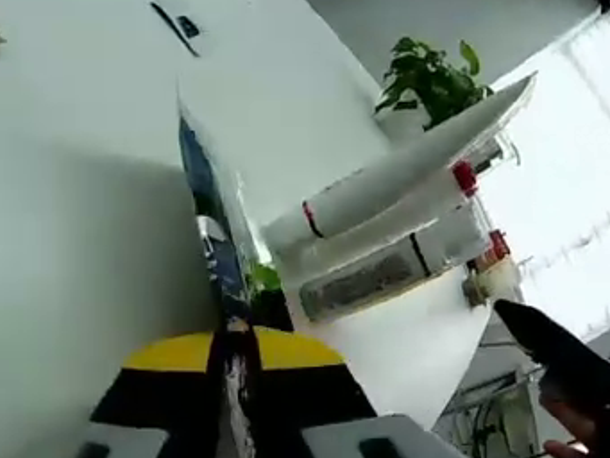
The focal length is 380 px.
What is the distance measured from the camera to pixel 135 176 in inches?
6.49

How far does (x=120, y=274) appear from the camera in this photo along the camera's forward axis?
0.451ft

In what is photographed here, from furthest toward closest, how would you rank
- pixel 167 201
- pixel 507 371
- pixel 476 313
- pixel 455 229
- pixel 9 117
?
1. pixel 507 371
2. pixel 476 313
3. pixel 455 229
4. pixel 167 201
5. pixel 9 117

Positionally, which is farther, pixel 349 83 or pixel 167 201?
pixel 349 83

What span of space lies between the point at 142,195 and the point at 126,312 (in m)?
0.06

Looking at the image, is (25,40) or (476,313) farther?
(476,313)

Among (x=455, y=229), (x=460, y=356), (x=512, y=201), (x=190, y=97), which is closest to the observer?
(x=455, y=229)

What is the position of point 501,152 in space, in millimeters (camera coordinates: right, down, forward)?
(141, -46, 237)

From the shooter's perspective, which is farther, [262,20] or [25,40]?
[262,20]

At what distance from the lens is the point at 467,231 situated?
0.20 meters

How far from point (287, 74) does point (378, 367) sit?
0.36 metres

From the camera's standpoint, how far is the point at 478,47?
228.0 cm

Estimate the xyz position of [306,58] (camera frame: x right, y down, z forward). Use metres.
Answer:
(0.010, -0.293, 0.608)

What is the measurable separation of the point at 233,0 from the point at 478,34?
253.7cm

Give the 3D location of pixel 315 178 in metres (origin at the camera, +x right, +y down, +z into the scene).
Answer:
(0.011, -0.049, 0.368)

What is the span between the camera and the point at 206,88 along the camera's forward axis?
261 millimetres

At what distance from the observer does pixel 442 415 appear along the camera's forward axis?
74.08 inches

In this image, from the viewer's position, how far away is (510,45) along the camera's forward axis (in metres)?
2.16

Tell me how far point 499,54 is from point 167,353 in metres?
2.82

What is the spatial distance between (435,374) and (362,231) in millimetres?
312

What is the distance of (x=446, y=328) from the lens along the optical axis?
595 mm

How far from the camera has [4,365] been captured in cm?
8.3

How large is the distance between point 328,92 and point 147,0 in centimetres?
40.6
